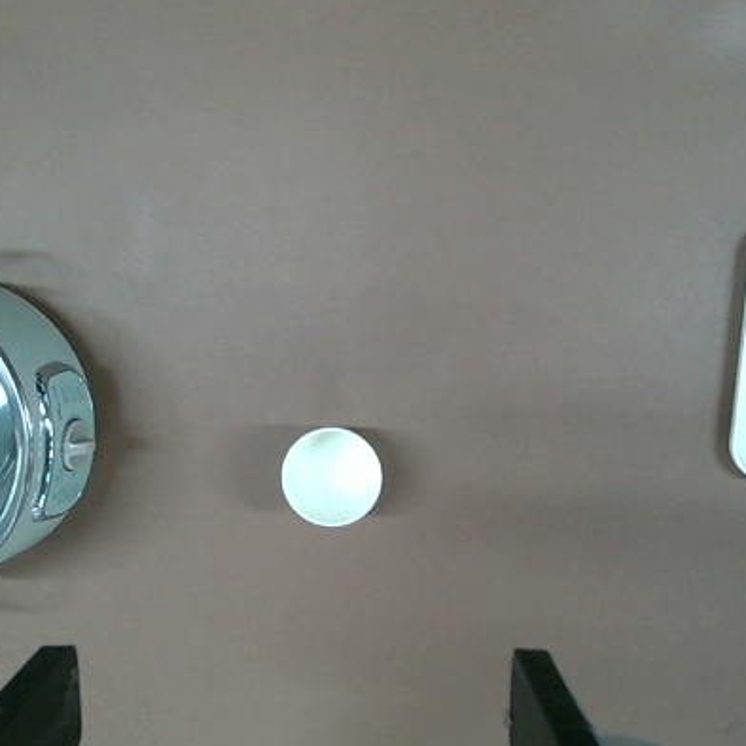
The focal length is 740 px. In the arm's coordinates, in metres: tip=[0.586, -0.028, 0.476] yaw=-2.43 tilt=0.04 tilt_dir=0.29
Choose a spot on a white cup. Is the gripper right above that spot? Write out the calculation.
White cup: pixel (332, 468)
Spot straight below the gripper: (348, 454)
Gap right in the picture: about -0.013 m
Gap up in the picture: about -0.011 m
Picture right, in the arm's axes = (cos(yaw), sin(yaw)) = (cos(-2.43), sin(-2.43)) = (-0.757, -0.653)
Picture up, in the arm's axes = (-sin(yaw), cos(yaw)) = (0.653, -0.757)
Move = gap right * picture right + gap up * picture up = -0.013 * (-0.757, -0.653) + (-0.011) * (0.653, -0.757) = (0.003, 0.017) m
Goal = tip + move = (0.586, -0.028) + (0.003, 0.017) = (0.589, -0.011) m
Length of the move = sqrt(0.003^2 + 0.017^2) = 0.017 m
Lined up (within 0.02 m)? 0.017 < 0.02, so yes
